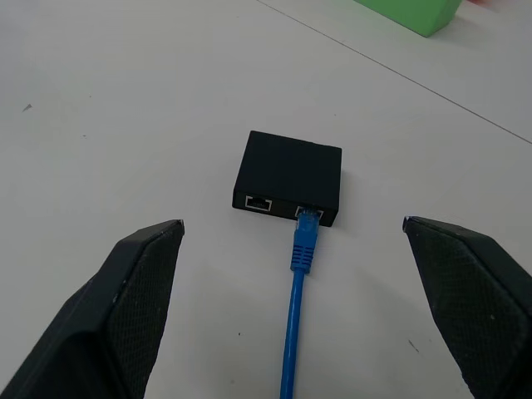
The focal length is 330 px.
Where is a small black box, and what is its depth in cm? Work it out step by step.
Position in the image: (287, 174)
Edge pixels: (240, 168), (339, 188)
Size in pixels = sqrt((339 - 240)^2 + (188 - 168)^2) = 101 px
Real size ≈ 5.0 cm
Distance = focal length * real size / size in pixels = 330 * 5.0 / 101 = 16.3 cm
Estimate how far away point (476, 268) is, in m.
0.07
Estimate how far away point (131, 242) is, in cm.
7.5
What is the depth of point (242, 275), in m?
0.15
